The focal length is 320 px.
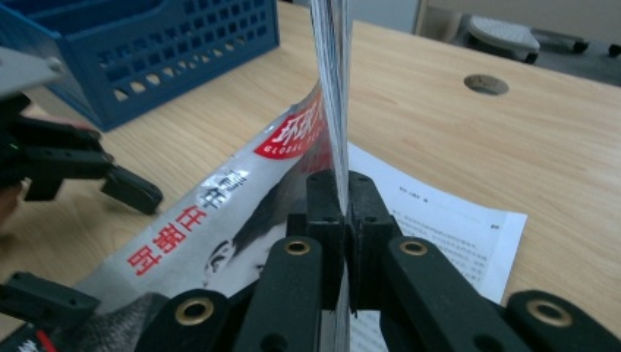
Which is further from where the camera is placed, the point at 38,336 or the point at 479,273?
the point at 479,273

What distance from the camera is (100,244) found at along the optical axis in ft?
0.726

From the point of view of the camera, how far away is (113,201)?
24.9 cm

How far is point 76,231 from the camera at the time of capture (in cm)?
22.9

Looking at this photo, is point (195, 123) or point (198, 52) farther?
point (198, 52)

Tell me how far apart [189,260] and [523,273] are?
0.214 metres

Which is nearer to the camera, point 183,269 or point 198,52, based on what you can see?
point 183,269

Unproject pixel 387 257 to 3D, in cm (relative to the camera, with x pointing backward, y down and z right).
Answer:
(-7.4, 1.9, 1.8)

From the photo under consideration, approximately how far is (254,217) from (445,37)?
1.889 metres

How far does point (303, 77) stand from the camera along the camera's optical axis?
38.9cm

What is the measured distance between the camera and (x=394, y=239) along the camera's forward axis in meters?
0.076

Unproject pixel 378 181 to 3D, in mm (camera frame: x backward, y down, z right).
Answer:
(-262, 5, 56)

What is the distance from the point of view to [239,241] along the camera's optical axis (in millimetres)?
214

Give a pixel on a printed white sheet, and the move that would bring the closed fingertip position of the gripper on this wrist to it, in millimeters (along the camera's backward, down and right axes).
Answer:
[440,220], offset (-119, 26, 86)

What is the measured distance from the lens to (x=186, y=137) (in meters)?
0.306

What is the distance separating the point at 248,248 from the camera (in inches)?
8.23

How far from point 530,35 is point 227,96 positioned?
1.884 m

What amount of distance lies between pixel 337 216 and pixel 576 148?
1.022 feet
